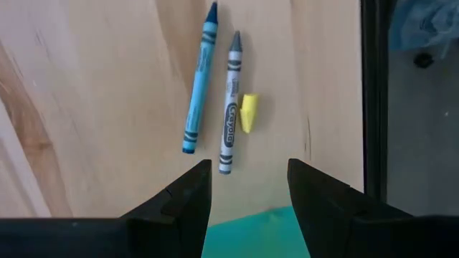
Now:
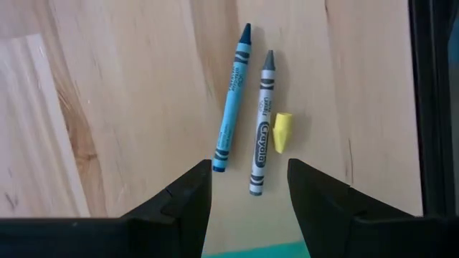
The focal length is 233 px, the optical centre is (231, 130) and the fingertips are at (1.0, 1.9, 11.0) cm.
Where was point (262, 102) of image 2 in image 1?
[230, 83]
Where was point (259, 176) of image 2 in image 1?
[228, 156]
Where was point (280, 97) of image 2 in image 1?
[246, 78]
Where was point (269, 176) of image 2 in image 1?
[236, 154]
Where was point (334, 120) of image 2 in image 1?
[295, 100]
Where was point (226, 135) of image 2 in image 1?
[195, 117]
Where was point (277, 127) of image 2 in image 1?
[244, 107]
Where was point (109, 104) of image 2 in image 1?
[61, 86]
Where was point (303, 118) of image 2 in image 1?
[267, 98]
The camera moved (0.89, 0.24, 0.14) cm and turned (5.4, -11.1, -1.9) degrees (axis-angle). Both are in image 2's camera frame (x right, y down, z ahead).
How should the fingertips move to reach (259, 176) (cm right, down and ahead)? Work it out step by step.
Match in image 1: (228, 156)
Lens distortion: small
With the camera's turn undone = (228, 156) rotated by (-5.4, 11.1, 1.9) degrees = (273, 180)
Disparity in x = 273 - 259 = 14 px
Pixels from centre = 273 - 231 = 42 px
Depth = (focal length * move right - pixels from centre * move ahead) / disparity = (233 * 0.89 - 42 * 0.14) / 14 = (207.37 - 5.88) / 14 = 201.49 / 14 = 14.4 cm
Right of the camera = (x - centre x) * depth / focal length = (259 - 231) * 14.4 / 233 = 1.7 cm
Down from the camera = (y - centre y) * depth / focal length = (176 - 130) * 14.4 / 233 = 2.8 cm
From the fingertips = (right, down, depth) - fingertips = (1.7, 2.8, 14.4) - (1.0, 1.9, 11.0) = (0.7, 0.9, 3.4) cm
Is that point where the fingertips would close? no
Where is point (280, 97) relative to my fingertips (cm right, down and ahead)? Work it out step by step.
Match in image 1: (246, 78)
Lens distortion: small
With the camera's turn undone = (246, 78) rotated by (-5.4, 11.1, 1.9) degrees = (293, 101)
Disparity in x = 293 - 280 = 13 px
Pixels from centre = 293 - 231 = 62 px
Depth = (focal length * move right - pixels from centre * move ahead) / disparity = (233 * 0.89 - 62 * 0.14) / 13 = (207.37 - 8.68) / 13 = 198.69 / 13 = 15.3 cm
Right of the camera = (x - centre x) * depth / focal length = (280 - 231) * 15.3 / 233 = 3.2 cm
Down from the camera = (y - centre y) * depth / focal length = (97 - 130) * 15.3 / 233 = -2.2 cm
From the fingertips = (right, down, depth) - fingertips = (3.2, -2.2, 15.3) - (1.0, 1.9, 11.0) = (2.2, -4.1, 4.3) cm
Is that point where the fingertips would close? no
